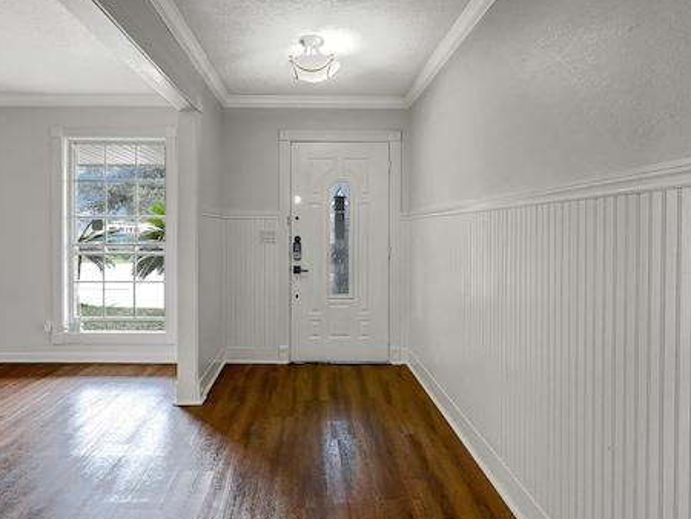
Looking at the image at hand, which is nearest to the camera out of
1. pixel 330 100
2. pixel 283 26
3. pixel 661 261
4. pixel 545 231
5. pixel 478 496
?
pixel 661 261

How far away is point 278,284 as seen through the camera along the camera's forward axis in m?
5.22

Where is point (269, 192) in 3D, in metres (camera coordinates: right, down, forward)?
(-0.74, -0.64, 5.22)

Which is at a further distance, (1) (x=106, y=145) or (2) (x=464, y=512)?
(1) (x=106, y=145)

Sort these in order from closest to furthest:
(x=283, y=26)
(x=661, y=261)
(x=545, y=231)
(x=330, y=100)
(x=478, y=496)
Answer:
(x=661, y=261), (x=545, y=231), (x=478, y=496), (x=283, y=26), (x=330, y=100)

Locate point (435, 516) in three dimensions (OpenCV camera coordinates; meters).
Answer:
(0.39, 1.14, 2.39)

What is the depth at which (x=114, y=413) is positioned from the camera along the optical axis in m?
3.70

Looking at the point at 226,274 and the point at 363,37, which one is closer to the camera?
the point at 363,37

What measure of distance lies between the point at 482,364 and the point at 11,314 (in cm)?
454

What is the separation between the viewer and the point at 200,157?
4097 millimetres

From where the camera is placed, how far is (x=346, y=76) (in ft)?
14.7

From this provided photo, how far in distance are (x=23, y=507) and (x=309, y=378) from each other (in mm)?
2610

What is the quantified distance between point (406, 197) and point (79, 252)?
3286 millimetres

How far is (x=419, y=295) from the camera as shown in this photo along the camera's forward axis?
4.75m

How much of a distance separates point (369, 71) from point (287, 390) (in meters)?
2.63

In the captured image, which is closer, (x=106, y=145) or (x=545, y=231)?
(x=545, y=231)

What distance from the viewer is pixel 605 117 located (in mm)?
1777

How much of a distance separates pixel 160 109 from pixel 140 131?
288mm

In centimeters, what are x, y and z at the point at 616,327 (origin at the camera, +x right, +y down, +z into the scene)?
(81, 21, 168)

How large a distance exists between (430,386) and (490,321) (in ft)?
5.08

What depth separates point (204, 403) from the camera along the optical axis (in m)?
3.96

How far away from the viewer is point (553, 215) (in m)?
2.12

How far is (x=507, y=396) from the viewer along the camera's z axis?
2593 mm
